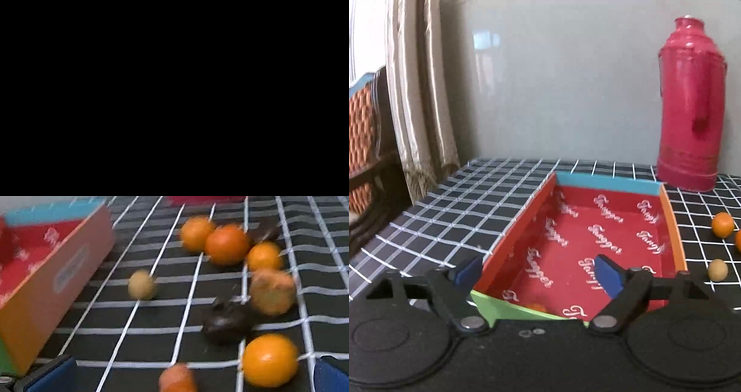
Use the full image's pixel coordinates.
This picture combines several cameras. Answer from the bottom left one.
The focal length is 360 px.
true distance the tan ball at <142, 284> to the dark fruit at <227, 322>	91 millimeters
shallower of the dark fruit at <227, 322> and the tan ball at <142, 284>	the dark fruit
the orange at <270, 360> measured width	33 millimeters
